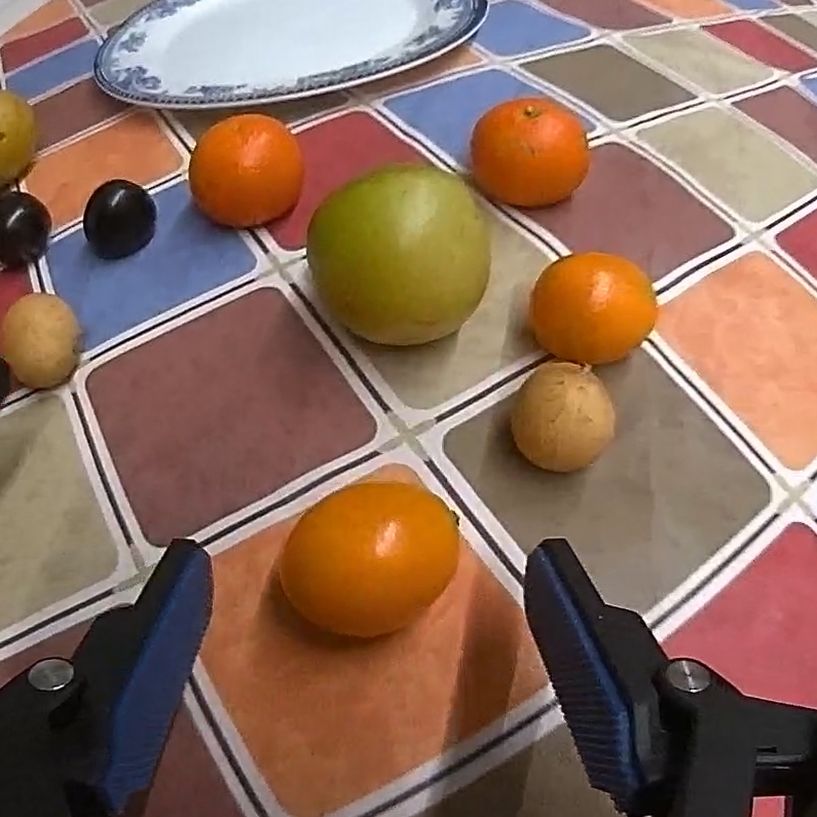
Query: Judging by true size rather than image size, which is smaller: the green fruit at (401, 239) or the small brown fruit at (561, 411)?
Result: the small brown fruit
Query: Relative to the plate at (298, 27), is the green fruit at (401, 239) up or down in the image?
Result: down
Query: Looking at the picture, would you say the small brown fruit at (561, 411) is left or right of the green fruit at (401, 239)?
Result: right
Query: To put the small brown fruit at (561, 411) where the plate at (298, 27) is, should it go right or left in the photo?
Result: left
